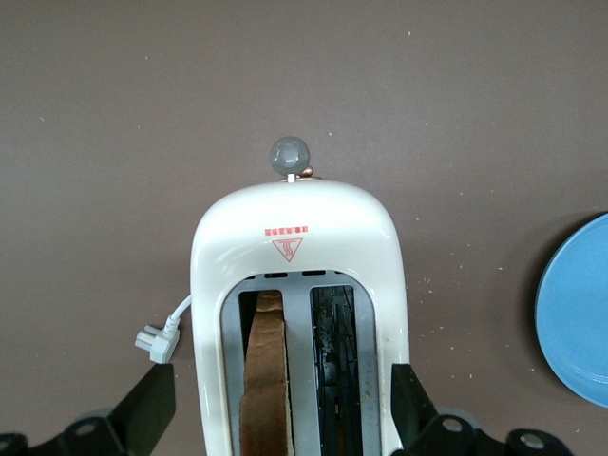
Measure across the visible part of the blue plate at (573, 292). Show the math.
Physical size ≈ 14.9 cm
Edge pixels: (571, 236), (571, 389)
Size in pixels = 389 - 236 = 153 px
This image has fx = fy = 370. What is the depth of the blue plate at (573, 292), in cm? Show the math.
Distance from the camera = focal length · physical size / size in pixels = 370 · 14.9 / 153 = 36.0 cm
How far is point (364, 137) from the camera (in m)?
0.359
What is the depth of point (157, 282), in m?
0.378
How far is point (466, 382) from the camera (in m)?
0.378
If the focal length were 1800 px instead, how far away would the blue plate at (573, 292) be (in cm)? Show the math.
Distance from the camera = focal length · physical size / size in pixels = 1800 · 14.9 / 153 = 175.3 cm
